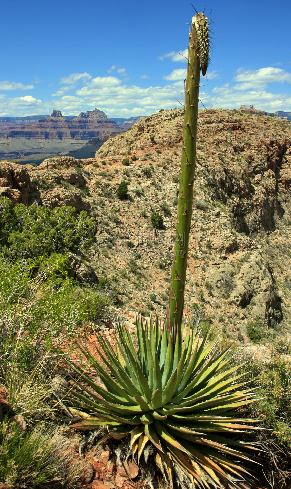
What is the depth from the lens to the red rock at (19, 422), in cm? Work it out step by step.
Opposite edges: (9, 419), (27, 428)
True size across the view: about 18.4 cm
Size in pixels = sqrt((27 - 9)^2 + (428 - 419)^2) = 20 px
Focal length: about 280 px
Distance from the camera = focal length * true size / size in pixels = 280 * 18.4 / 20 = 257.6 cm
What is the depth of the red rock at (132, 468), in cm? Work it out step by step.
Opposite edges: (126, 460), (134, 478)
True size across the view: about 19.2 cm
Size in pixels = sqrt((134 - 126)^2 + (478 - 460)^2) = 20 px
Distance from the camera = focal length * true size / size in pixels = 280 * 19.2 / 20 = 268.8 cm
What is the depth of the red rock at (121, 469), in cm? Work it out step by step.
Opposite edges: (116, 458), (125, 477)
True size across the view: about 19.8 cm
Size in pixels = sqrt((125 - 116)^2 + (477 - 458)^2) = 21 px
Distance from the camera = focal length * true size / size in pixels = 280 * 19.8 / 21 = 264.0 cm
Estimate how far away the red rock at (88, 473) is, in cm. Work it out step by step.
Opposite edges: (91, 464), (84, 483)
True size across the view: about 17.9 cm
Size in pixels = sqrt((91 - 84)^2 + (483 - 464)^2) = 20 px
Distance from the camera = focal length * true size / size in pixels = 280 * 17.9 / 20 = 250.6 cm
